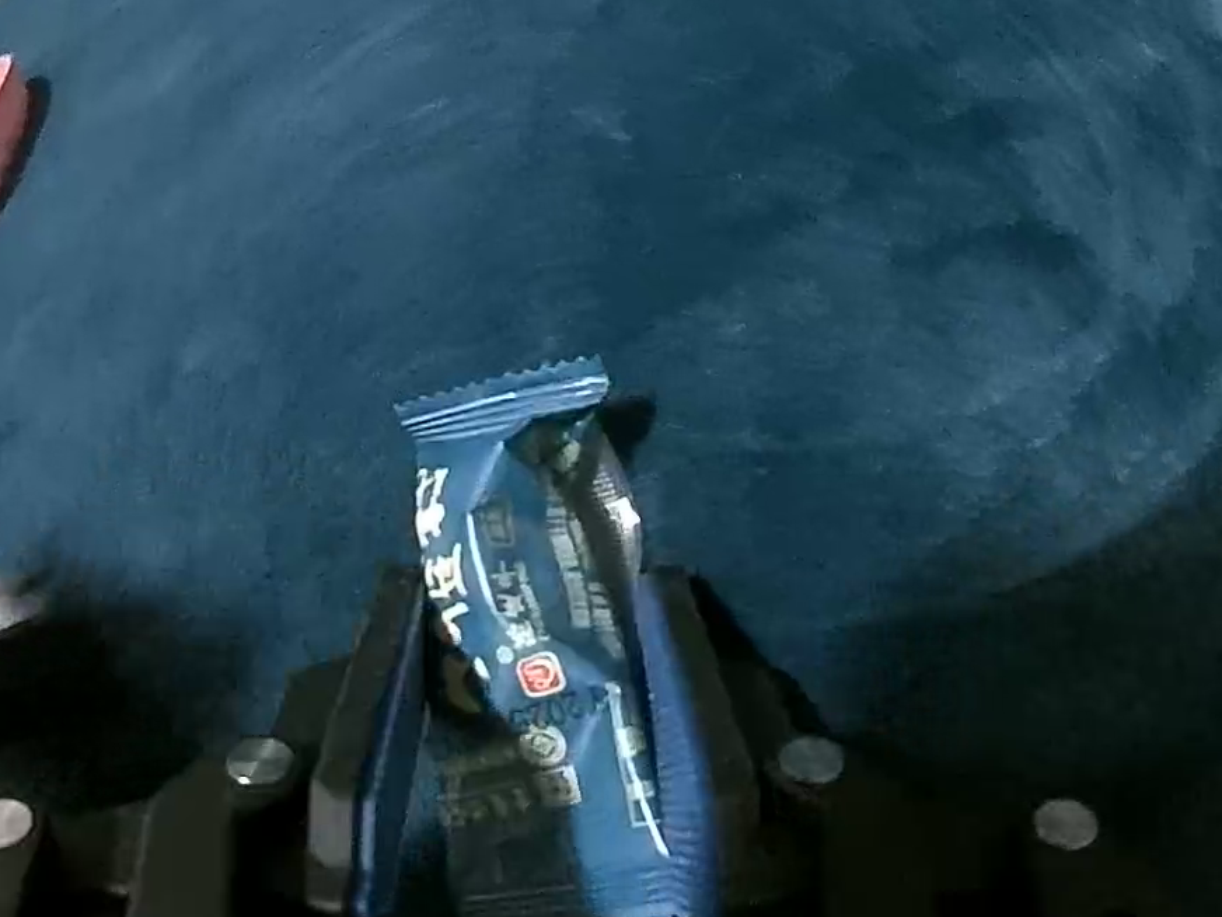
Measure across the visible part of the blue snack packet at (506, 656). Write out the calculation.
Actual size ≈ 2.4 cm
Edge pixels: (438, 666), (631, 639)
Size in the image = √((631 - 438)² + (666 - 639)²) = 195 px
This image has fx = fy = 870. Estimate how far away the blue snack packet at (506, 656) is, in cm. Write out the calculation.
Distance = focal length × actual size / size in the image = 870 × 2.4 / 195 = 10.7 cm
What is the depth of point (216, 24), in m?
0.282
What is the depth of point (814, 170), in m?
0.136
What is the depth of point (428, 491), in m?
0.120
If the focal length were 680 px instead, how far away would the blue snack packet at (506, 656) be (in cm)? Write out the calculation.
Distance = focal length × actual size / size in the image = 680 × 2.4 / 195 = 8.4 cm
